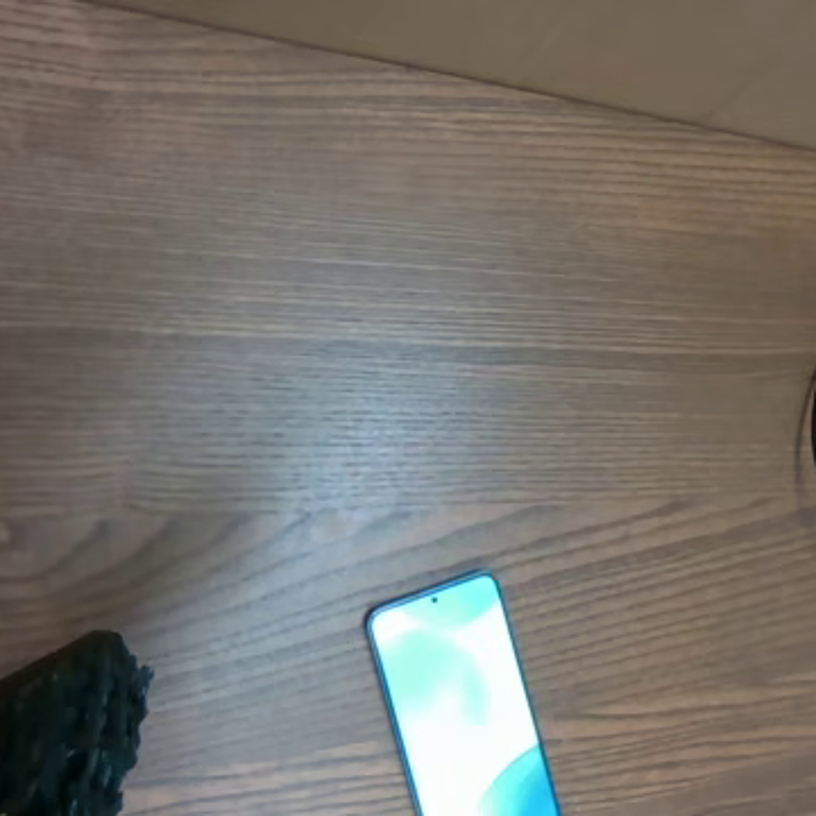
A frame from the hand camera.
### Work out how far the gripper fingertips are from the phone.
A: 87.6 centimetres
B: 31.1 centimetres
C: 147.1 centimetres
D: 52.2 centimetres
B

